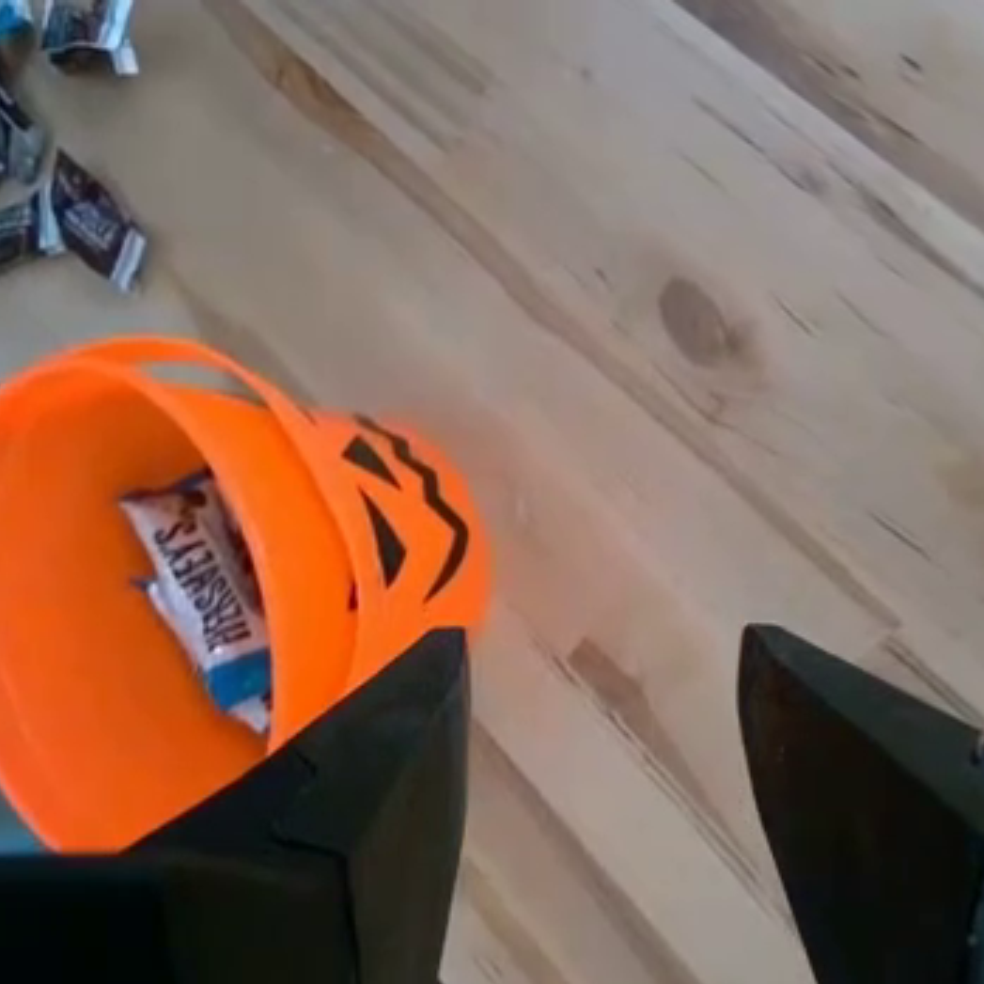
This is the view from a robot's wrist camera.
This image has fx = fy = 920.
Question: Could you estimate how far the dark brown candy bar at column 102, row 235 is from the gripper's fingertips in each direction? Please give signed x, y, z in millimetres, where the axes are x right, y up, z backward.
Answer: (-195, 137, -284)

